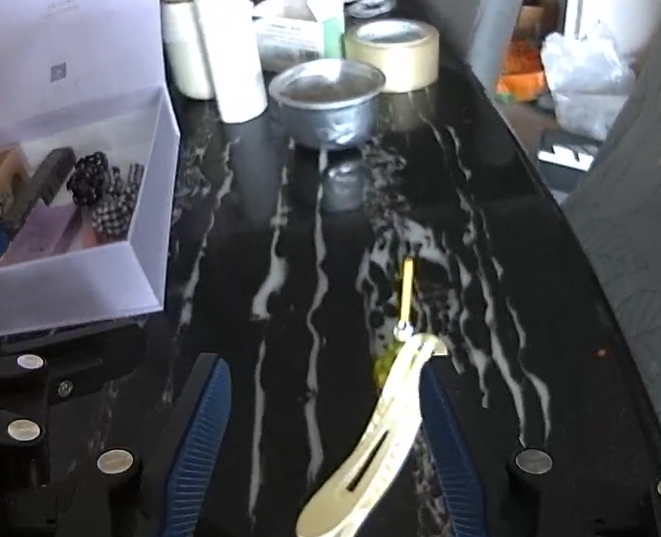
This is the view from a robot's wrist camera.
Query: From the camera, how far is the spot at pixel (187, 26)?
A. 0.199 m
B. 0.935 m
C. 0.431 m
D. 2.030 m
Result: C.
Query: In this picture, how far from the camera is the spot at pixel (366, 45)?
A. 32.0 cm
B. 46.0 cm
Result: B.
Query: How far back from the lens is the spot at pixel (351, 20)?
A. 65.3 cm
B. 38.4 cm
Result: A.
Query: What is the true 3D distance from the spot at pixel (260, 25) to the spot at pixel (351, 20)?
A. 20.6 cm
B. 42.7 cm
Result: A.
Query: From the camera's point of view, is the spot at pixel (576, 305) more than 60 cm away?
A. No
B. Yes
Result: A.
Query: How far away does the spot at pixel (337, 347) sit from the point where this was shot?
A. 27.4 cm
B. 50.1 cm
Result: A.
